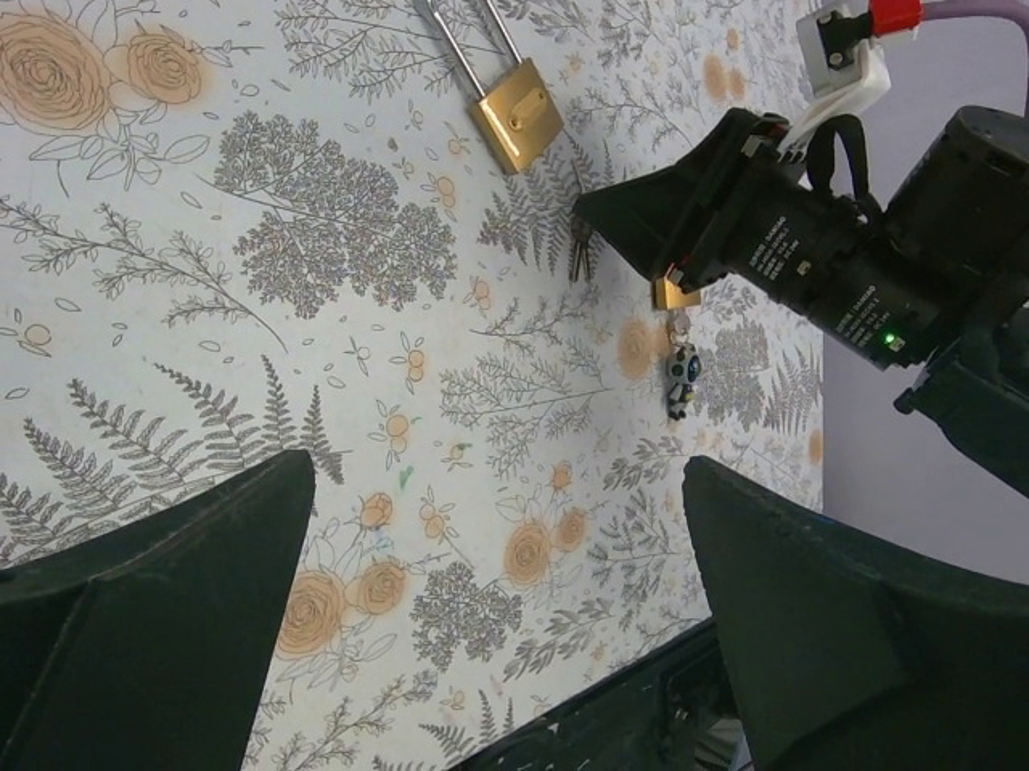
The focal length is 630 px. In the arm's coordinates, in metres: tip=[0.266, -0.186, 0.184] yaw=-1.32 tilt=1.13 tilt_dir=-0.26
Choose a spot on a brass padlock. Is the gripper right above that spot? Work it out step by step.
Brass padlock: at (520, 121)
Spot straight below the gripper: (220, 442)
Offset right in the image ≈ 0.152 m
Offset up in the image ≈ 0.180 m
Image right, in the arm's axes = (cos(yaw), sin(yaw)) = (cos(-1.32), sin(-1.32)) = (0.248, -0.969)
Image up, in the arm's axes = (-sin(yaw), cos(yaw)) = (0.969, 0.248)
Move = offset right * image right + offset up * image up = 0.152 * (0.248, -0.969) + 0.180 * (0.969, 0.248) = (0.212, -0.103) m
New position = tip + move = (0.266, -0.186) + (0.212, -0.103) = (0.478, -0.289) m
Length of the move = sqrt(0.212^2 + (-0.103)^2) = 0.236 m
Lined up (within 0.02 m)? 0.236 >= 0.02, so no
